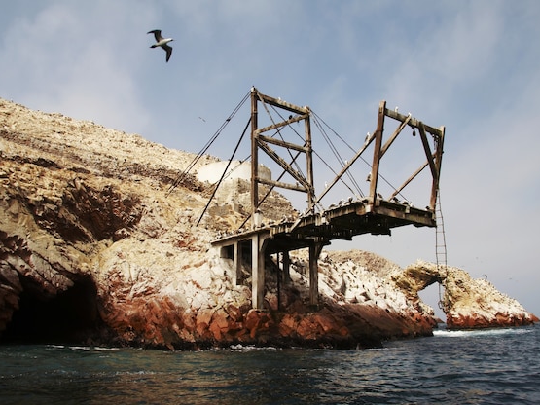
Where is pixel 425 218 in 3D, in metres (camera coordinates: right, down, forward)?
(8.65, 0.89, 25.41)

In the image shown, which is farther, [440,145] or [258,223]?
[258,223]

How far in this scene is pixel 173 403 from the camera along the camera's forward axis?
41.3ft

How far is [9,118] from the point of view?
168 ft

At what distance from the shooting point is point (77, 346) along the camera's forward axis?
2787 cm

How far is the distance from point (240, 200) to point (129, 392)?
125ft

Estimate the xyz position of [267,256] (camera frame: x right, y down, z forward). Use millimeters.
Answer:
(-238, 4308, 36250)

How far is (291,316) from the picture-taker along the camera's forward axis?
29.4m

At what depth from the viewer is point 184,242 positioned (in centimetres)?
3504

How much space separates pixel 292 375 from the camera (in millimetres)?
17341

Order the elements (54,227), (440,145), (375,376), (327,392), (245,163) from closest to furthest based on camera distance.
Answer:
(327,392)
(375,376)
(440,145)
(54,227)
(245,163)

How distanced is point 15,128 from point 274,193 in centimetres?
2983

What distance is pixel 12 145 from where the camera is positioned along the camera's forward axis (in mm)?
37019

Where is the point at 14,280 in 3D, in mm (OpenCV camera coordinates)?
(-14418, 4414, 25409)

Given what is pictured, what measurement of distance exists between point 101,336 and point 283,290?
12819 mm

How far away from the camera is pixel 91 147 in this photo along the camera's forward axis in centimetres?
5128

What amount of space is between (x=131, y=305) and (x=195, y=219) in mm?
10445

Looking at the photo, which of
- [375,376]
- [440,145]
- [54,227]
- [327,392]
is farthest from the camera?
[54,227]

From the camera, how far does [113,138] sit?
203ft

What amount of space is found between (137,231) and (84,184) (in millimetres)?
5286

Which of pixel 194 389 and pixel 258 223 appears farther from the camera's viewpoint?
pixel 258 223

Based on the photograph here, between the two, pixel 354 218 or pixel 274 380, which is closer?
pixel 274 380

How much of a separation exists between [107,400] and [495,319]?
5739cm
